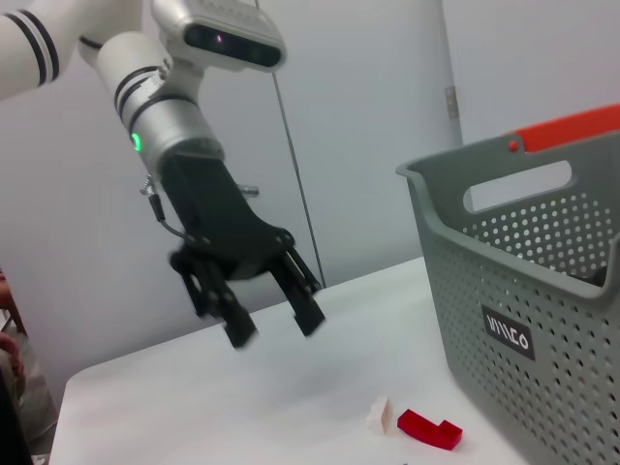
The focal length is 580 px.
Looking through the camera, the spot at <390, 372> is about 58 cm away.
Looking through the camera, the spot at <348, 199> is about 88 cm away.
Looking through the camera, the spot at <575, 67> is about 72 cm away.
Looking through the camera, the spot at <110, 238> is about 81 cm away.
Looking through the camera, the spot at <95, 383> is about 74 cm away.
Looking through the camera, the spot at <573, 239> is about 57 cm away.
